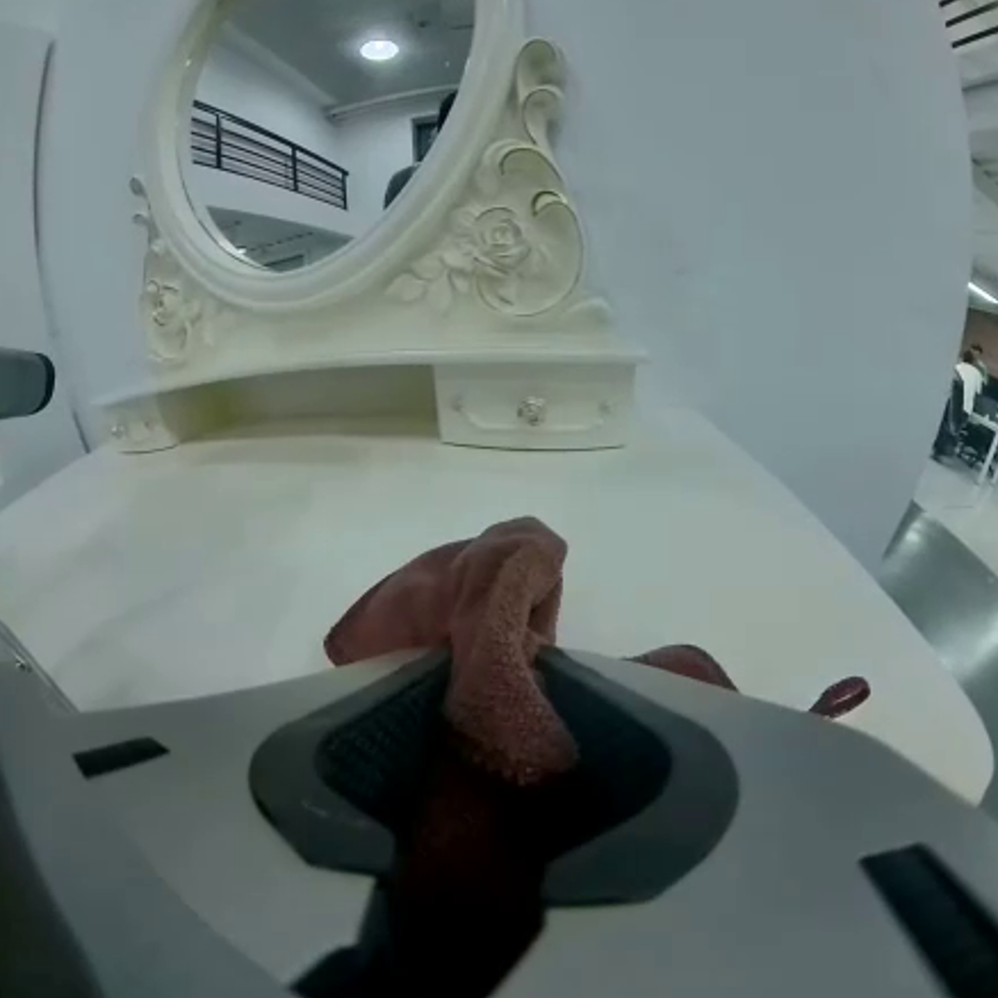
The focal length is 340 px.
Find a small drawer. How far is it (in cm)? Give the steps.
Pixel: (493, 404)
Edge pixels: (438, 406), (630, 406)
Span in the image = 630 - 438 = 192 px
Real span ≈ 16.7 cm
Distance = focal length * real span / span in the image = 340 * 16.7 / 192 = 29.6 cm
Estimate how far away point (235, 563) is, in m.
0.188
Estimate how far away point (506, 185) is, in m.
0.291
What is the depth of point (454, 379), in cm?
28.5
